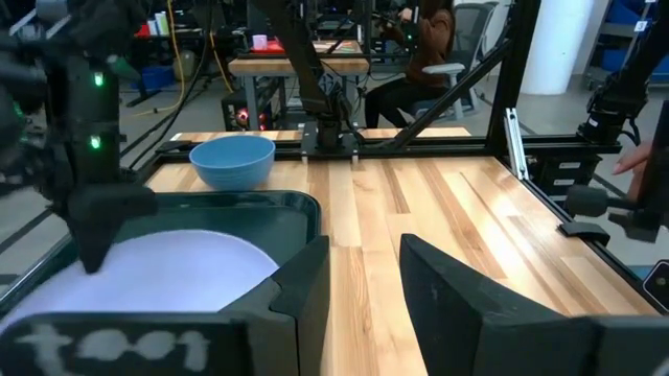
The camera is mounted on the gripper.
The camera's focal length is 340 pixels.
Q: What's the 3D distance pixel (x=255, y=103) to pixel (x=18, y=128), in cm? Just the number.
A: 183.8
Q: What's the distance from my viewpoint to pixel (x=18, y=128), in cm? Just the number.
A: 27.3
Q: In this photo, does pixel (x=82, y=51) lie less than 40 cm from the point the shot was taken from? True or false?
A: True
